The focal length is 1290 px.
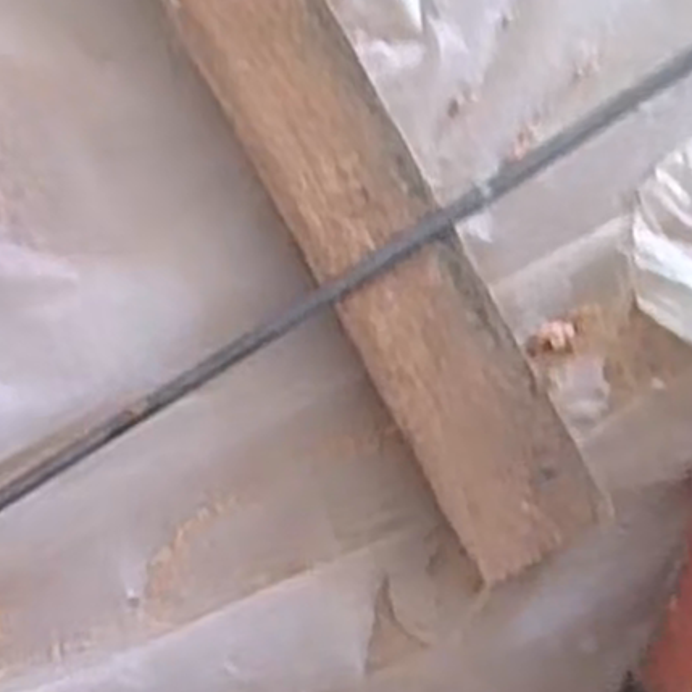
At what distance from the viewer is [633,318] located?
0.497 meters

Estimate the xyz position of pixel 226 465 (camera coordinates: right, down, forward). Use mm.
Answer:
(-47, 46, 503)

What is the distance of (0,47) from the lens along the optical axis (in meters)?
0.495

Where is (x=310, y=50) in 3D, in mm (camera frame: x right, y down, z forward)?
(-13, -108, 469)

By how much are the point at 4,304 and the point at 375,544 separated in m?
0.172

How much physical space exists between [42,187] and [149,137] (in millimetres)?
47

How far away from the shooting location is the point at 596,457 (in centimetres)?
50.0

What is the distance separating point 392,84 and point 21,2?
0.148 metres

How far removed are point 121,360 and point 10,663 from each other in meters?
0.127

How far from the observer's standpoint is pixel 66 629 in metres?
0.508

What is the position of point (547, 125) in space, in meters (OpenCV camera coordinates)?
(0.078, -0.086, 0.500)

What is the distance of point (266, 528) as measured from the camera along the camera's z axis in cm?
50.3

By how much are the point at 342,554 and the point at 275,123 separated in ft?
0.546

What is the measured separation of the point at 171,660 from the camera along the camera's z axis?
0.488 m

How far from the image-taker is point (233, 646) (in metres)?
0.487

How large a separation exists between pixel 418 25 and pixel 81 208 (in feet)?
0.490

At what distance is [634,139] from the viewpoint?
49.1 cm

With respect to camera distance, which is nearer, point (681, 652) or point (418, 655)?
point (681, 652)

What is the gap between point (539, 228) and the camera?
1.640 feet

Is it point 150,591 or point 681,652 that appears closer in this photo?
point 681,652
